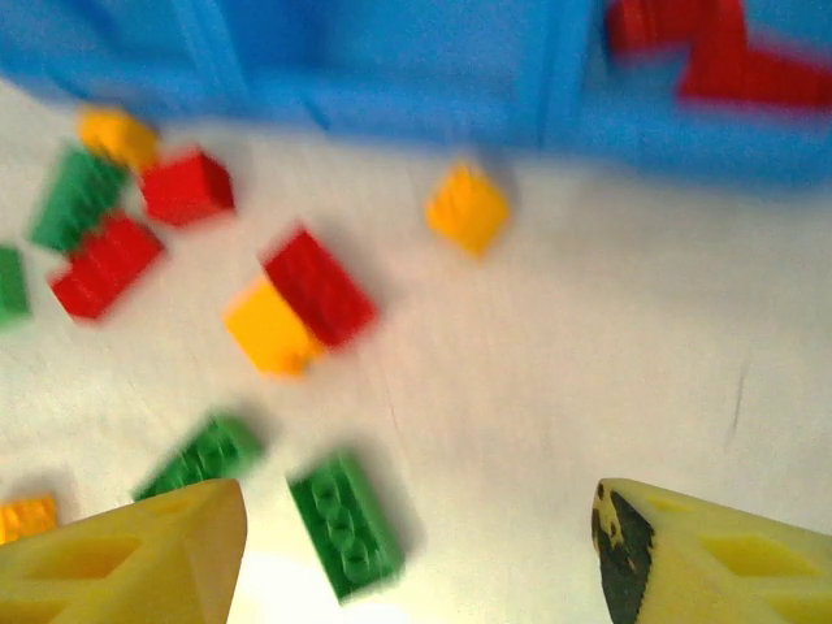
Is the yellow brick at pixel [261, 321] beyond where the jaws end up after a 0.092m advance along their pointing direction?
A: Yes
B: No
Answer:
A
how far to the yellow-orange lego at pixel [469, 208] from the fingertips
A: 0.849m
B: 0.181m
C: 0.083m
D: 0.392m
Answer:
B
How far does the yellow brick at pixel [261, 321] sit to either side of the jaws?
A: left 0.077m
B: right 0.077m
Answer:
A
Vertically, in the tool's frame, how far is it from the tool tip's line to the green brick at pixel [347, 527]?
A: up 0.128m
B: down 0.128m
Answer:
B
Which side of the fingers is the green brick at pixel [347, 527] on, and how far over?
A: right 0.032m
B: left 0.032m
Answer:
B
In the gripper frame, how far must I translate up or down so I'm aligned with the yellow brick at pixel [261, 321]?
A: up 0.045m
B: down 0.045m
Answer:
B
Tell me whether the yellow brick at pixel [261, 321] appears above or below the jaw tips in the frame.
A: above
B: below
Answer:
A
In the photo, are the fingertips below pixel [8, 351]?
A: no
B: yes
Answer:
B
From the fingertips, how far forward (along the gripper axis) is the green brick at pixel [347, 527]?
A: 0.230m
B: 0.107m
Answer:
B
